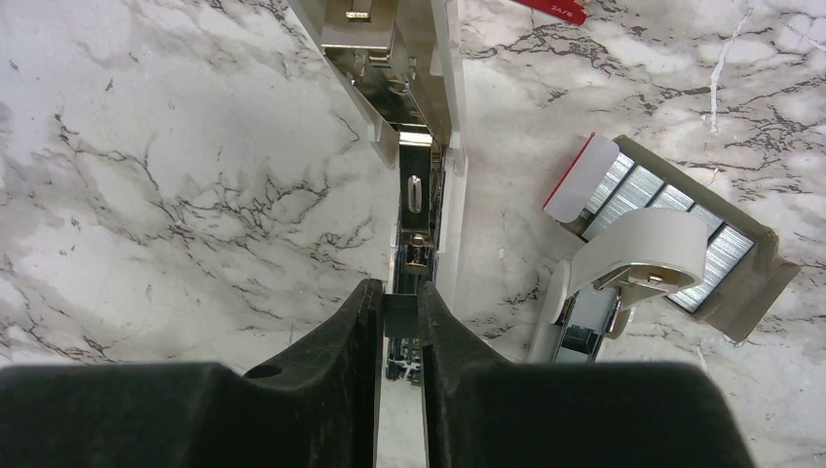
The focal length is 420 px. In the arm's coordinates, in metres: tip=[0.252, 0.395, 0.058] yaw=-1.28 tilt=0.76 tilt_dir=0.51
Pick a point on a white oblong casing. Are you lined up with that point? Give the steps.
White oblong casing: at (569, 197)
Spot straight below the gripper: (400, 290)
Gap right in the picture ≈ 0.059 m
Gap up in the picture ≈ 0.032 m
Picture right, in the arm's axes = (cos(yaw), sin(yaw)) = (cos(-1.28), sin(-1.28)) = (0.287, -0.958)
Picture up, in the arm's axes = (-sin(yaw), cos(yaw)) = (0.958, 0.287)
Move = gap right * picture right + gap up * picture up = 0.059 * (0.287, -0.958) + 0.032 * (0.958, 0.287) = (0.048, -0.047) m
New position = tip + move = (0.252, 0.395) + (0.048, -0.047) = (0.300, 0.348) m
Distance to move = sqrt(0.048^2 + (-0.047)^2) = 0.067 m
Lined up (within 0.02 m)? 0.067 >= 0.02, so no
